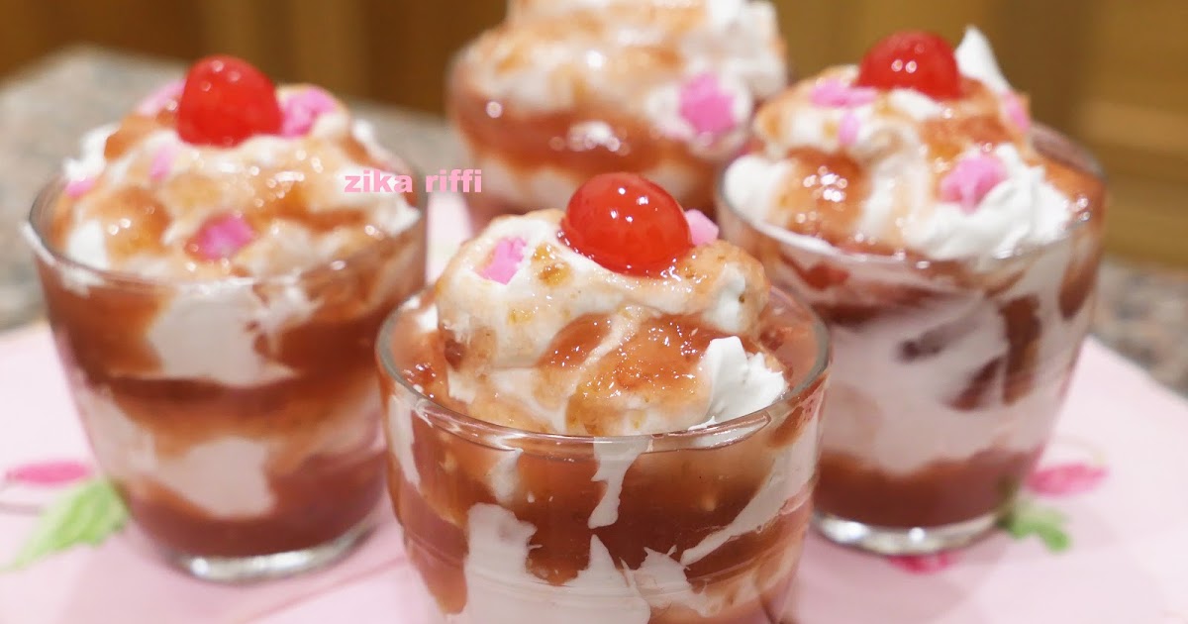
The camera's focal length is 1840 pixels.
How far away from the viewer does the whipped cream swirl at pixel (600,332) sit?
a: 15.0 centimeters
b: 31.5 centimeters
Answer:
b
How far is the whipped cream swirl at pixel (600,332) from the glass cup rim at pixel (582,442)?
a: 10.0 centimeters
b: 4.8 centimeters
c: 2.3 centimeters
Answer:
c
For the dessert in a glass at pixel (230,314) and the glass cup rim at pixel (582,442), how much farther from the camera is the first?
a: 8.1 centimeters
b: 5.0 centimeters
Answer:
b
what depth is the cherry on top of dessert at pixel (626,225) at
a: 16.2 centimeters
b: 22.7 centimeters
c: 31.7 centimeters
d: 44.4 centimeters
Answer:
c
